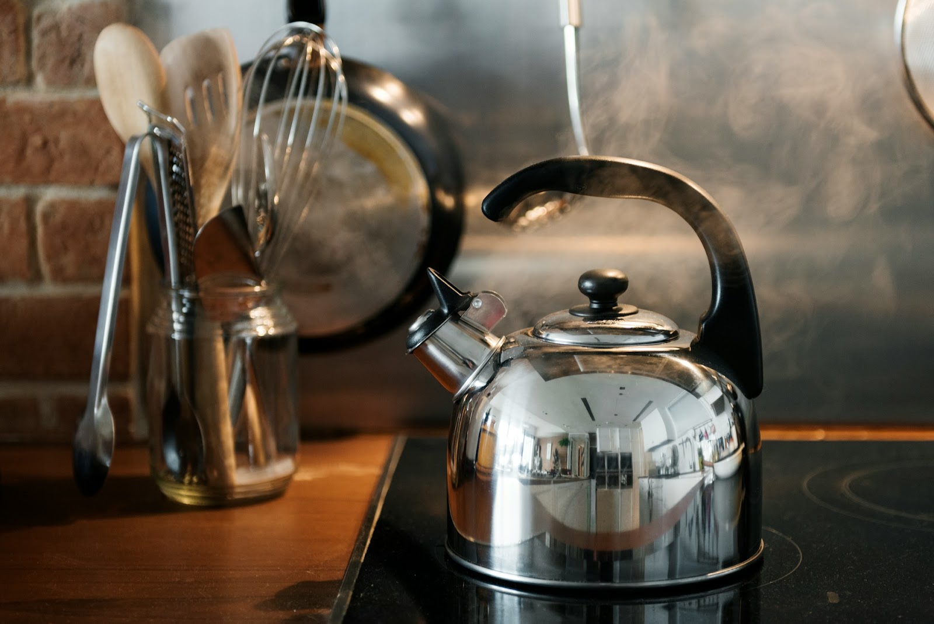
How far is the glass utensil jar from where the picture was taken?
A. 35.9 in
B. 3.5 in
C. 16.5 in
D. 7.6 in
A

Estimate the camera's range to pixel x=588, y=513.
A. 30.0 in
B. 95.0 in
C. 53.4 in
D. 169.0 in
A

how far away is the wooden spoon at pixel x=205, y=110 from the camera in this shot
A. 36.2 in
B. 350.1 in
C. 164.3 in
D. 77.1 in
A

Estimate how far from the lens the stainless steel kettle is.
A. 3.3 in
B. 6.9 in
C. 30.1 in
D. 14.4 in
C

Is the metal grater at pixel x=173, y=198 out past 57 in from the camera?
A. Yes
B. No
B

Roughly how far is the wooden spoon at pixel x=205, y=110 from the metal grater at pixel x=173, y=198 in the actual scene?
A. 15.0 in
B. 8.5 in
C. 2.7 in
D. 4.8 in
C

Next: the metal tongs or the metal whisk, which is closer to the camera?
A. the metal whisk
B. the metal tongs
B

